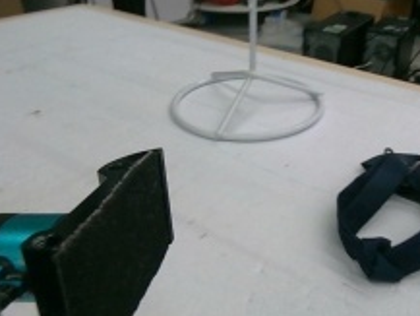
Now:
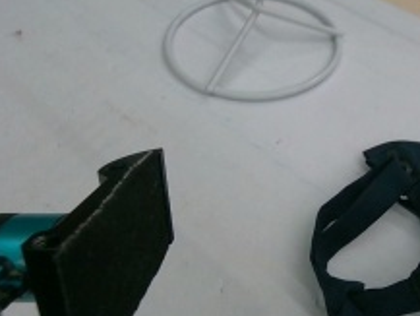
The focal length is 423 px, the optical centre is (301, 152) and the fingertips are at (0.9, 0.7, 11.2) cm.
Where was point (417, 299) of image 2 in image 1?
out of view
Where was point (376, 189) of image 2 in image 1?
[382, 174]
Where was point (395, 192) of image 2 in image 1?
[398, 176]
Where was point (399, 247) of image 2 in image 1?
[410, 224]
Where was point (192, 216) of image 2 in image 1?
[222, 220]
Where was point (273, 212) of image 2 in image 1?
[295, 211]
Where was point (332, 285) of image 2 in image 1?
[363, 244]
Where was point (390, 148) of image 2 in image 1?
[382, 157]
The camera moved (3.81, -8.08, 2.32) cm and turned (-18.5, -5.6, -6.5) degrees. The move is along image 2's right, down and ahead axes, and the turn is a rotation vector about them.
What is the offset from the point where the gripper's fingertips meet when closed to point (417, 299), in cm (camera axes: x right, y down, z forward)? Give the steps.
Match in image 1: out of view, so can't triangulate
Estimated depth ≈ 19.1 cm
Right of the camera = (x - centre x) · depth / focal length = (417 - 301) · 19.1 / 423 = 5.2 cm
Down from the camera = (y - centre y) · depth / focal length = (299 - 152) · 19.1 / 423 = 6.6 cm
Offset = (right, down, depth) - fingertips = (5.2, 6.6, 19.1) - (0.9, 0.7, 11.2) = (4.3, 5.9, 7.9) cm
Would closing now pinch that exact spot? no
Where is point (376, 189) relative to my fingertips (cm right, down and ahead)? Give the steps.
Match in image 1: (382, 174)
Lens distortion: small
With the camera's turn undone = (382, 174) rotated by (18.5, 5.6, 6.5) degrees = (434, 46)
Shift in y = 46 - 189 = -143 px
Pixels from centre = 46 - 152 = -106 px
Depth = (focal length · move down - pixels from centre · move ahead) / shift = (423 · (-8.08) - (-106) · 2.32) / (-143) = (-3417.84 - (-245.92)) / (-143) = -3171.92 / (-143) = 22.2 cm
Right of the camera = (x - centre x) · depth / focal length = (376 - 301) · 22.2 / 423 = 3.9 cm
Down from the camera = (y - centre y) · depth / focal length = (189 - 152) · 22.2 / 423 = 1.9 cm
Offset = (right, down, depth) - fingertips = (3.9, 1.9, 22.2) - (0.9, 0.7, 11.2) = (3.0, 1.2, 11.0) cm
Would closing now pinch that exact spot? no
